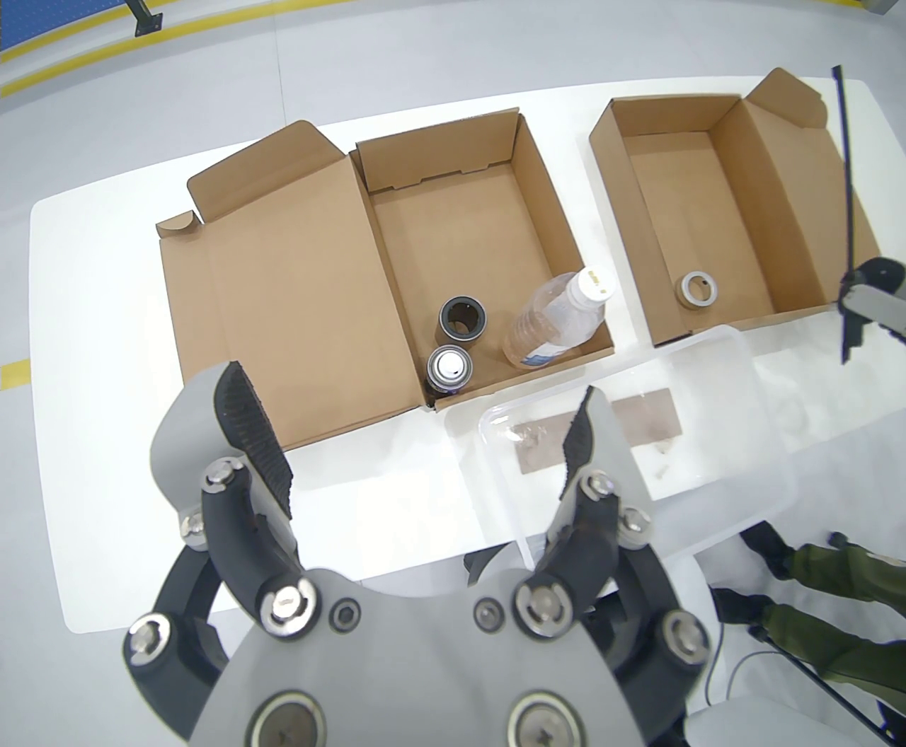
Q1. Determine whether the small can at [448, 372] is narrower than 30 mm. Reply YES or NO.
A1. NO

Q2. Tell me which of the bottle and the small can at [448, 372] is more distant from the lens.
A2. the small can

